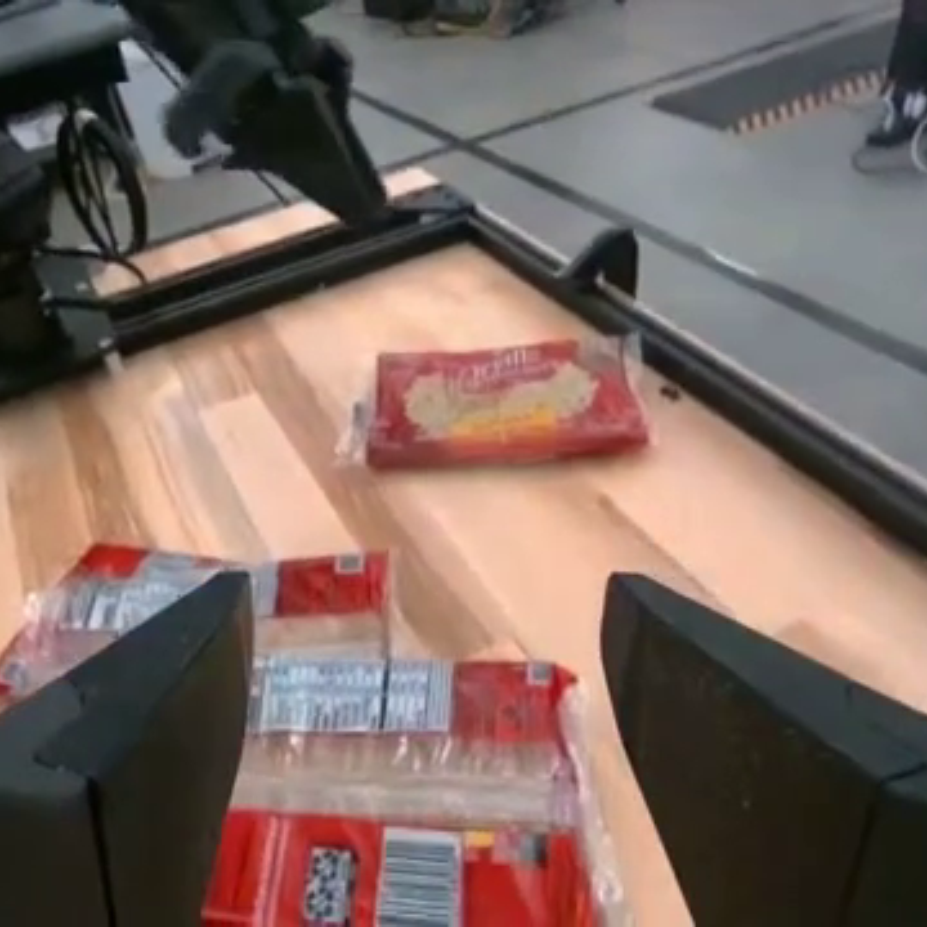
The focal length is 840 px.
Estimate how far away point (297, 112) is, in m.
0.39
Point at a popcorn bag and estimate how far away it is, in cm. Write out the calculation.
Pixel: (526, 402)
Edges: (353, 415), (636, 394)
Size in pixels = √((636 − 353)² + (415 − 394)²) = 284 px
Real size ≈ 17.6 cm
Distance from the camera = focal length × real size ÷ size in pixels = 840 × 17.6 ÷ 284 = 52.1 cm
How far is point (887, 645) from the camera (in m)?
0.34
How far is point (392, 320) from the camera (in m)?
0.64
